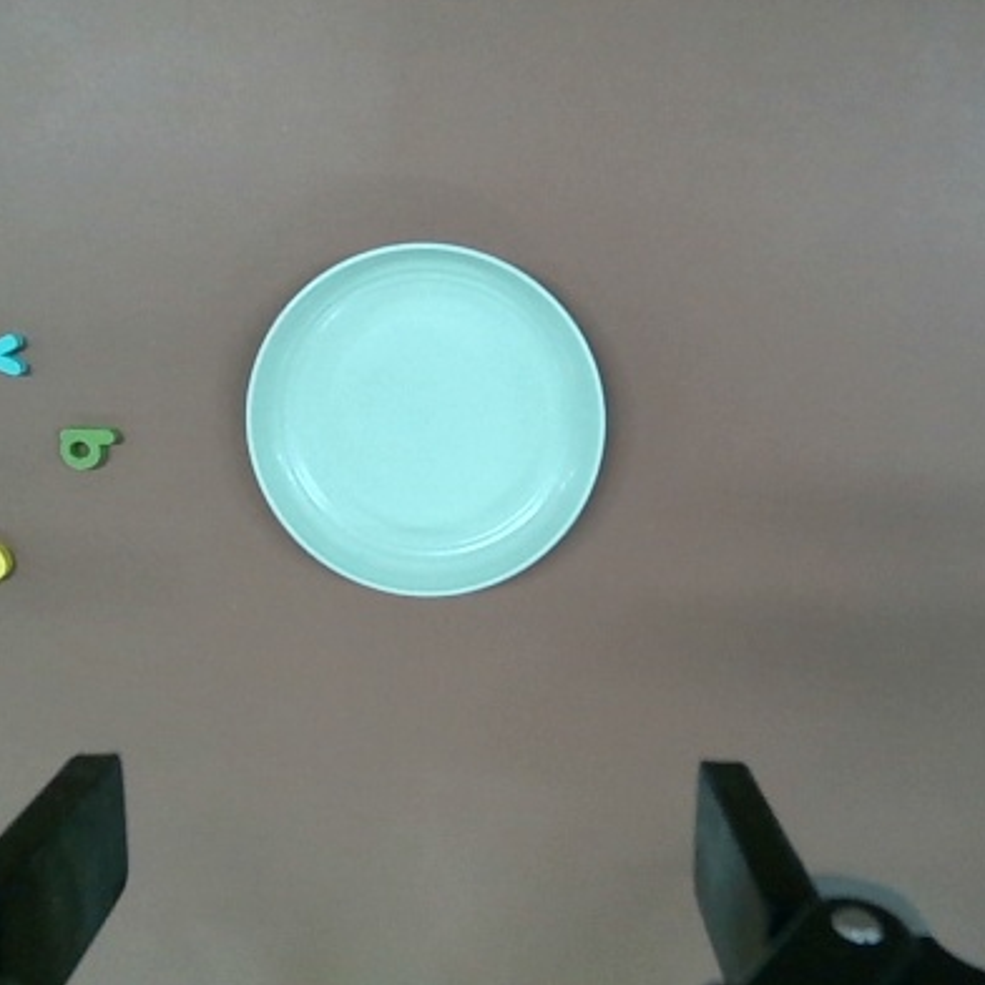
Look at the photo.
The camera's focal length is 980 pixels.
Could you tell me the width of the blue plate at x=423, y=385 in cm?
19.7
